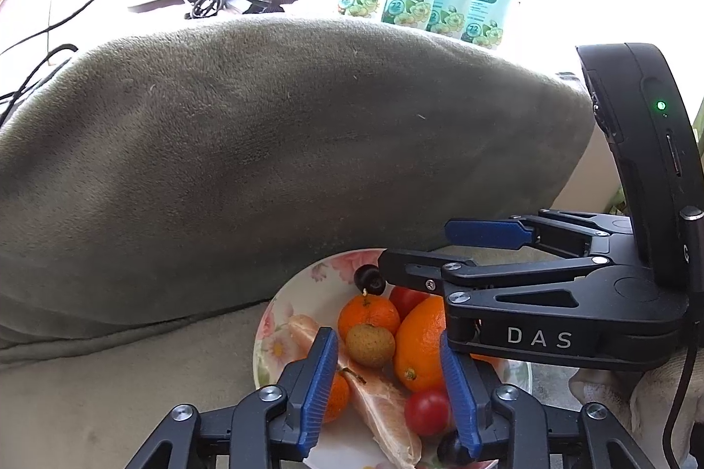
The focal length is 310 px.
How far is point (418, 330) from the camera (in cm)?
16.3
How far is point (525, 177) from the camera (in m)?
0.293
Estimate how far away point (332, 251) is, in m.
0.229
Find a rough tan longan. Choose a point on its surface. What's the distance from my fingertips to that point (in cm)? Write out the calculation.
Where the fingertips would meet: pixel (389, 335), depth ≈ 13.1 cm
Rough tan longan: pixel (370, 345), depth ≈ 16.1 cm
Forward = object depth − fingertip depth = 16.1 − 13.1 = 3.0 cm
Right of the fingertips ≈ -1.0 cm
Down from the fingertips ≈ 1.4 cm
Distance = √(forward² + right² + down²) = √(3.0² + (-1.0)² + 1.4²) = 3.5 cm
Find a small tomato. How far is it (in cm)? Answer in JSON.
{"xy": [428, 412], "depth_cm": 13.6}
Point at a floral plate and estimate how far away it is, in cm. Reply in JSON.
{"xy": [276, 324], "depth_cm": 17.9}
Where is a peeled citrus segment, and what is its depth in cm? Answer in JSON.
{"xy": [380, 399], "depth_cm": 14.8}
